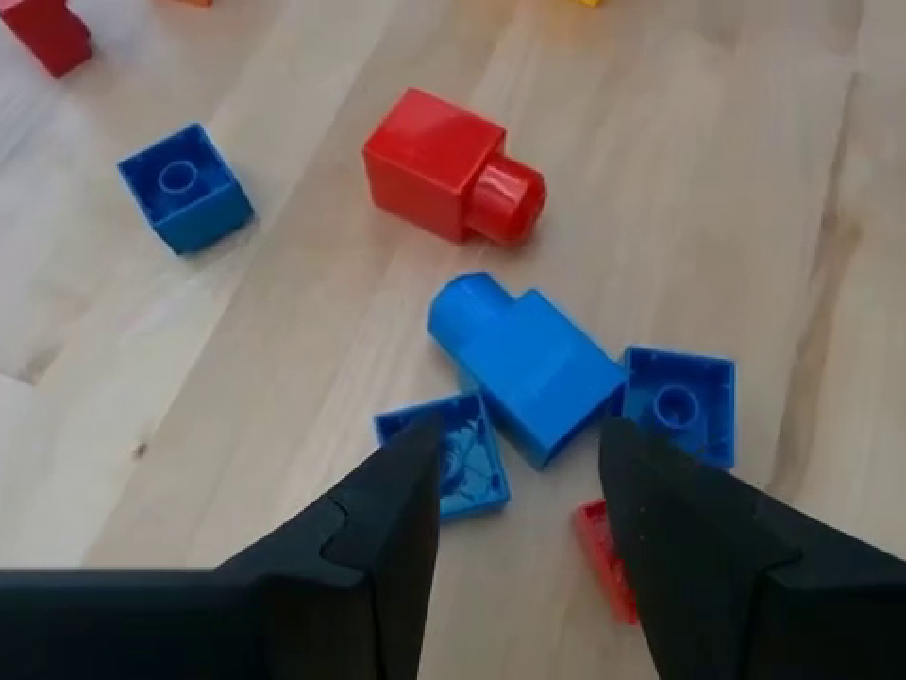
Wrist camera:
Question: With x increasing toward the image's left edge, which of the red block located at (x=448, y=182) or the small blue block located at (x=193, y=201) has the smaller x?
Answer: the red block

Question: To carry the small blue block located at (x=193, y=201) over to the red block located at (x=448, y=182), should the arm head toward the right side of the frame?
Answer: yes

